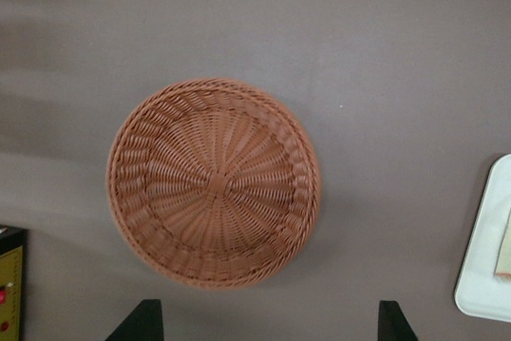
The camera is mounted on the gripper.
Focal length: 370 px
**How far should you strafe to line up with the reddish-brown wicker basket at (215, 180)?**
4.4 inches to the left, more or less.

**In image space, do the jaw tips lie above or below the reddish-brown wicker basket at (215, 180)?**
In the photo, the jaw tips are below the reddish-brown wicker basket at (215, 180).

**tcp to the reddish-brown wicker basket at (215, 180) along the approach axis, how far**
Roughly 15.2 inches.

